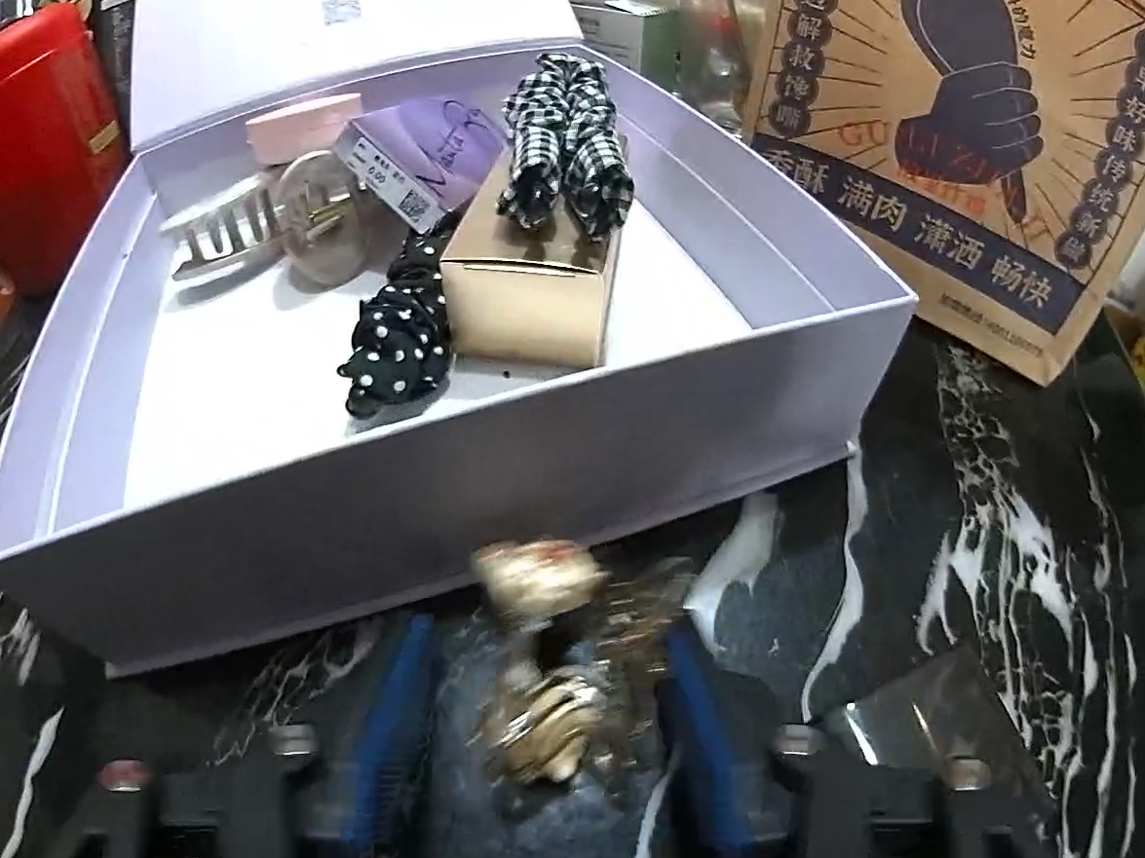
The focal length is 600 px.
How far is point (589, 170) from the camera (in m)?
0.14
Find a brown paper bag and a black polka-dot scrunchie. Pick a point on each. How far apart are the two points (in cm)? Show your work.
Brown paper bag: pixel (987, 83), depth ~ 12.3 cm
Black polka-dot scrunchie: pixel (398, 331), depth ~ 15.8 cm
Gap in the image plane ~ 20.0 cm
Depth gap = 15.8 - 12.3 = 3.5 cm
Straight-line distance = sqrt(gap in the image plane**2 + depth gap**2) = sqrt(20.0**2 + 3.5**2) = 20.3 cm
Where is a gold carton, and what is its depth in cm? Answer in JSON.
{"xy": [534, 287], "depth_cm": 15.4}
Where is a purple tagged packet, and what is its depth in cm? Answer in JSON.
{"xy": [427, 156], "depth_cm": 19.0}
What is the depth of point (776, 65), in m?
0.16
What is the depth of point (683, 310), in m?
0.20
